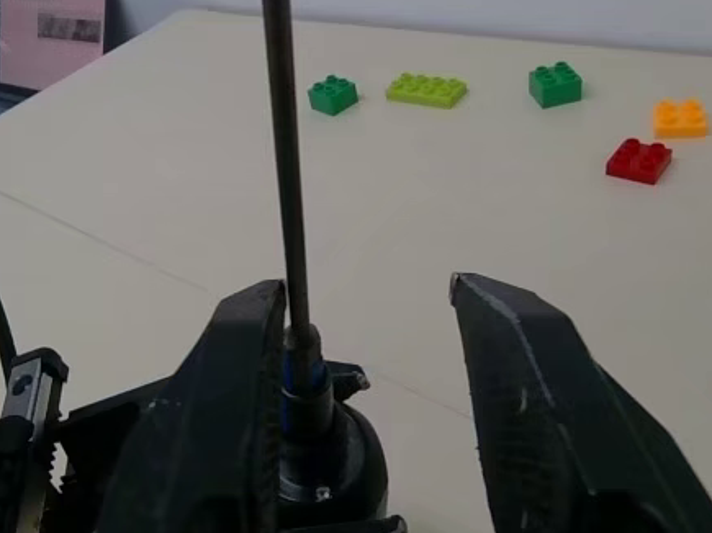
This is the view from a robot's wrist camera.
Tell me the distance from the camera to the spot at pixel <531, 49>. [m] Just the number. 0.602
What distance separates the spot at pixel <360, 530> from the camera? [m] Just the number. 0.124
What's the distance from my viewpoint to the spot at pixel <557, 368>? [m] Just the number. 0.072
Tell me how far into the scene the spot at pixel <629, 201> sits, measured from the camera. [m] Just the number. 0.424
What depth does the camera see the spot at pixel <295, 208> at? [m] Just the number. 0.097
